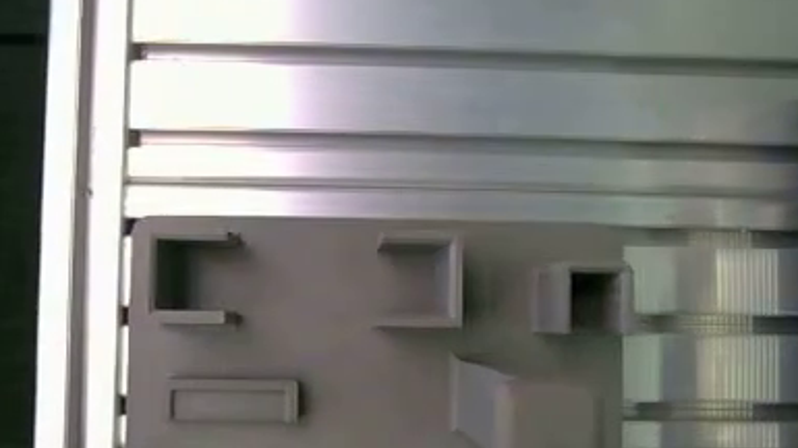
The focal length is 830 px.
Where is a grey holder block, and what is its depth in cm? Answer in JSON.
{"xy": [579, 297], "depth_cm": 35.9}
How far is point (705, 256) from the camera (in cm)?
37.6
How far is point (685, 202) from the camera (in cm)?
37.6
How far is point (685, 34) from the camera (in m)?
0.38
